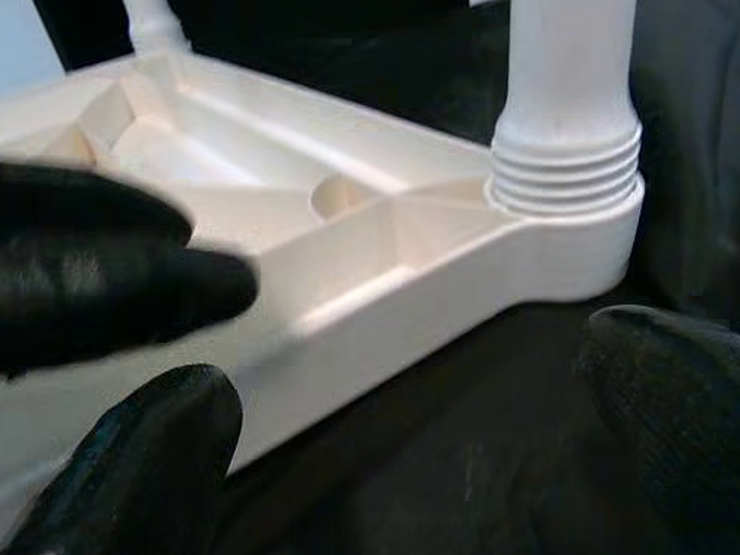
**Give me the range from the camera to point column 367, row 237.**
19.4 centimeters

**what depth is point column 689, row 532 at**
7.2 centimeters

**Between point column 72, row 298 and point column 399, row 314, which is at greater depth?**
Point column 399, row 314

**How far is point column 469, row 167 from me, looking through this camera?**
20.9 centimeters

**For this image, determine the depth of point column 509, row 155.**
17.7 centimeters

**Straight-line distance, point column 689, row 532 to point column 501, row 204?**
12.7 centimeters

